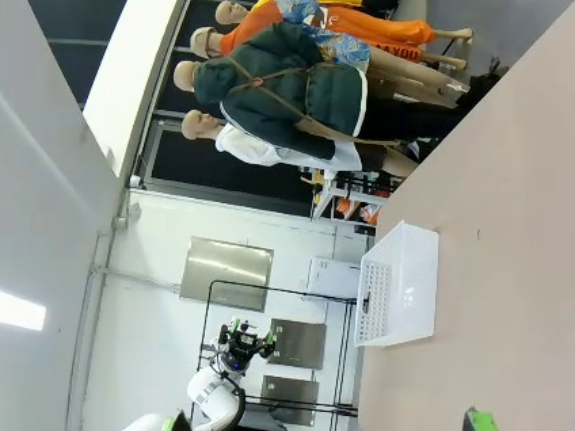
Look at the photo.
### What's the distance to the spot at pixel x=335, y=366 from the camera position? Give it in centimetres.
~418 centimeters

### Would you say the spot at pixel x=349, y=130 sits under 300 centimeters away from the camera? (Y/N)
Y

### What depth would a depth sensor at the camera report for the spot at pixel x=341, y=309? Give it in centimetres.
~435 centimeters

